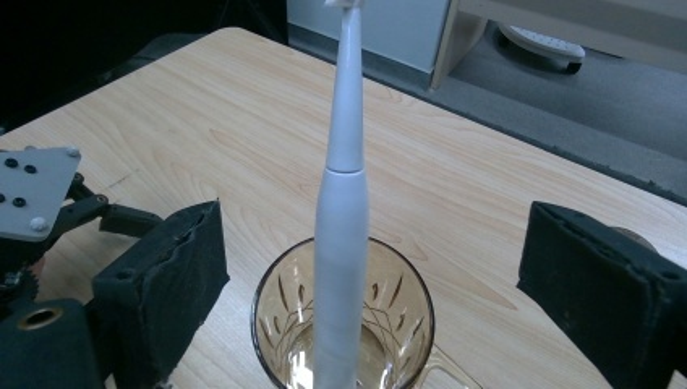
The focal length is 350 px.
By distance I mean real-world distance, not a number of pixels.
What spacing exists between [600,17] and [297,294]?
1238mm

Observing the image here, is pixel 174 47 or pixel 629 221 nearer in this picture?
pixel 629 221

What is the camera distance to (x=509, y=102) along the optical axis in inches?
54.52

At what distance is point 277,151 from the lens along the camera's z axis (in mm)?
349

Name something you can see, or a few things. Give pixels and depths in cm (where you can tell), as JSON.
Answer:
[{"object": "glass", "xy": [397, 320]}, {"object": "upright white toothbrush", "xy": [341, 211], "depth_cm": 13.8}]

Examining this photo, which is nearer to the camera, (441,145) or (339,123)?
(339,123)

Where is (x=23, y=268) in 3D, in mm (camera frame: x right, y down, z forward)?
(-173, 40, 189)

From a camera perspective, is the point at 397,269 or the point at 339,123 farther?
the point at 397,269

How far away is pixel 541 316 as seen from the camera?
0.826 ft

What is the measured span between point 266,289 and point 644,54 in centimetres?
129.8

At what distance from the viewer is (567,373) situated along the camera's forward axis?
9.00 inches

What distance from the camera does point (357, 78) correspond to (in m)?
0.125

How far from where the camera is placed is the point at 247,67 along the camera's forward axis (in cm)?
44.4

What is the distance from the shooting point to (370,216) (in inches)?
11.92

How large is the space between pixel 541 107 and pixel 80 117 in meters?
1.477

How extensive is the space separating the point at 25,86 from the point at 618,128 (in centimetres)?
206.6

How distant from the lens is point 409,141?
365 mm

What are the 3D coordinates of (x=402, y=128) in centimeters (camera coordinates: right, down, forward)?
(6.4, -7.0, 37.7)
